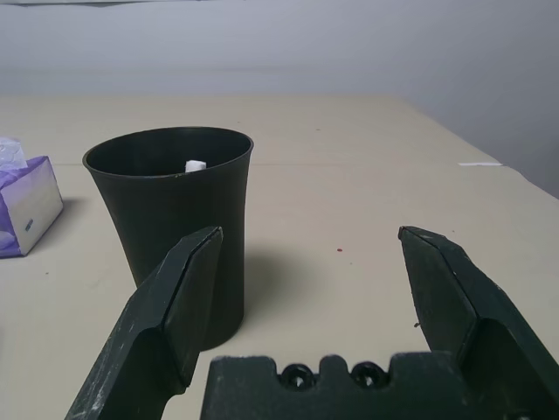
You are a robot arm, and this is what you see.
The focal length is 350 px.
Can you tell how much farther the camera is from the spot at pixel column 438, row 226 than from the spot at pixel column 229, row 349? (Unit: cm) Round it. Don't use digits. Answer: Thirteen centimetres
What's the depth to the spot at pixel column 282, row 239? (Unit: cm) Round it. Don't use digits. Answer: Thirty-one centimetres
How far would I have to move to get from the spot at pixel column 394, row 36 to the spot at pixel column 114, row 185 in a straight line? (Unit: cm) Round it. Don't use digits. Answer: One hundred seventeen centimetres
How far is the spot at pixel column 438, row 226 from the spot at pixel column 265, row 32? (Unit: cm) Round it. Don't use digits. Answer: Ninety-six centimetres
depth check: the spot at pixel column 286, row 239 beyond the spot at pixel column 394, row 36? Answer: No
